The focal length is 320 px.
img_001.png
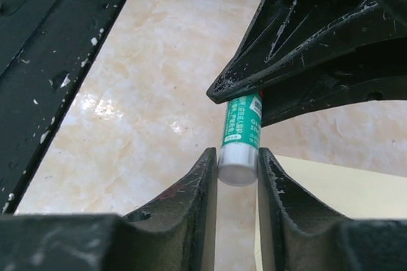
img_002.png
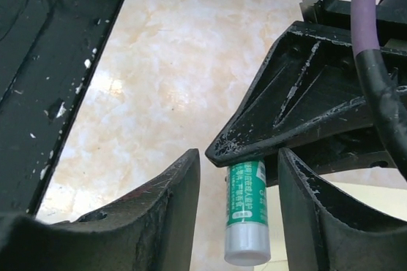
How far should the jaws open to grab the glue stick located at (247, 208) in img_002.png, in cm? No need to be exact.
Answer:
approx. 2 cm
